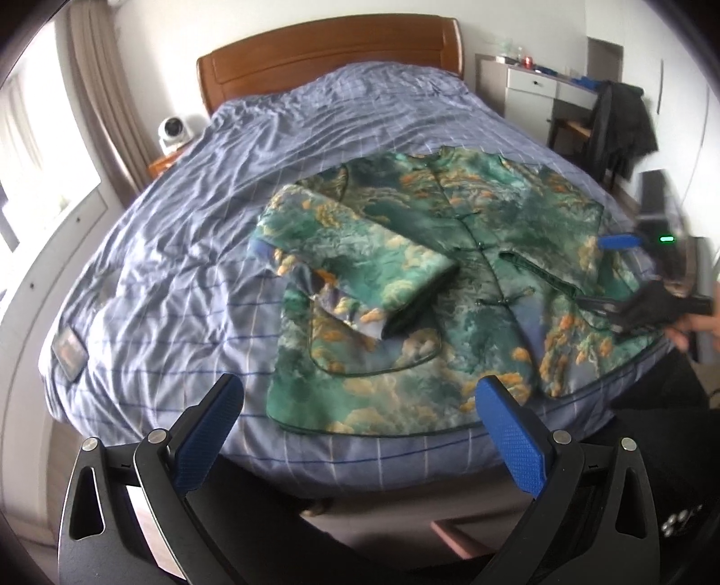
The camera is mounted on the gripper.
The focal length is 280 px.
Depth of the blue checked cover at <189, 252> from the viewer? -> Roughly 0.486 metres
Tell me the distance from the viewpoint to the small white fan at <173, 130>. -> Roughly 1.499 metres
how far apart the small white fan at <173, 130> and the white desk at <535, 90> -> Roughly 2.604 metres
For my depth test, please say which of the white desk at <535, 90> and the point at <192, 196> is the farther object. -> The white desk at <535, 90>
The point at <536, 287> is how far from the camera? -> Roughly 0.296 metres
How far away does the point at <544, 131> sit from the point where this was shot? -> Roughly 1.382 metres
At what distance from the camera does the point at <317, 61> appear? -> Roughly 1.295 metres
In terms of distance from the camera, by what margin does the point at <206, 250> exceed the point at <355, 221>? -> Roughly 0.075 metres
